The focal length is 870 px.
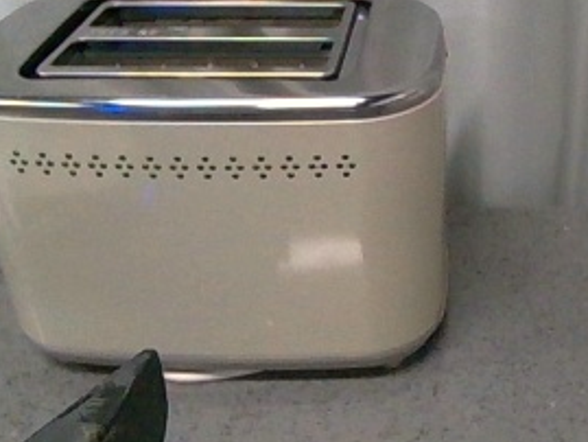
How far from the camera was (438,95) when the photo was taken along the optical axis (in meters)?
0.43

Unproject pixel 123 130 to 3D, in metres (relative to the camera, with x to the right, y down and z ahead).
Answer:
(-0.078, -0.043, 0.421)

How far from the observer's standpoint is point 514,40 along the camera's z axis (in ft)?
1.93

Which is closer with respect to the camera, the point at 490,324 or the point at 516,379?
the point at 516,379

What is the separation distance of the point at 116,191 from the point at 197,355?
0.11 metres

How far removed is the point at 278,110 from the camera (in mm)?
405

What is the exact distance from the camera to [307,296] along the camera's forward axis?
0.47 metres

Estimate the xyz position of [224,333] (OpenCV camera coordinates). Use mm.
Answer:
(-36, 61, 490)

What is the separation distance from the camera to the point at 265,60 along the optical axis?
17.58 inches

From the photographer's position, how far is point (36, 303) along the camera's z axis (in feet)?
1.66

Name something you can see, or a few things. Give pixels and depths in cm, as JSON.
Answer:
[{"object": "toaster", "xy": [204, 180], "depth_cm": 43.2}]

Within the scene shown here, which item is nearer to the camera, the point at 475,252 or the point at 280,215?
the point at 280,215

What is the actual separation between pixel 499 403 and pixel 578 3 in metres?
0.30

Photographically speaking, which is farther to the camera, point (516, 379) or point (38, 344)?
point (38, 344)

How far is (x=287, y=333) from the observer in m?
0.48

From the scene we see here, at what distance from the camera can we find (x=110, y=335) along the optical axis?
50.6 cm

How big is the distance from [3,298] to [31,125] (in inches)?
8.38

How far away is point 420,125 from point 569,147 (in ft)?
0.93
